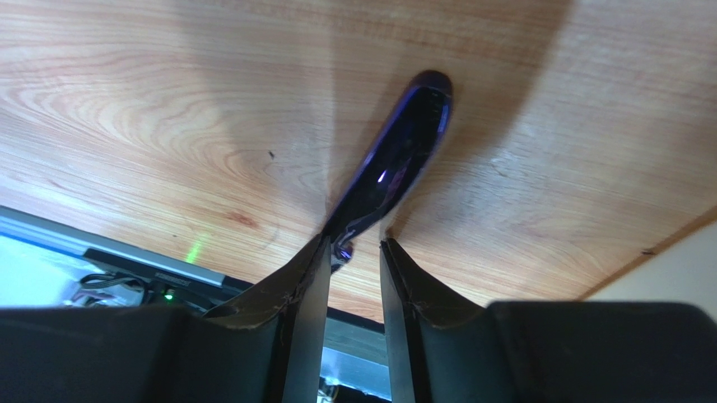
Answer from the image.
Tell me which of the spot at (207, 115) and the spot at (357, 227) is more distant from the lens.
A) the spot at (207, 115)
B) the spot at (357, 227)
B) the spot at (357, 227)
distance from camera to the spot at (535, 126)?
A) 2.2 inches
B) 1.1 inches
C) 1.6 inches
D) 3.2 inches
D) 3.2 inches
What is the direct line distance between the spot at (339, 70) and the spot at (535, 126)?
A) 3.0 inches
B) 1.8 inches
B) 1.8 inches
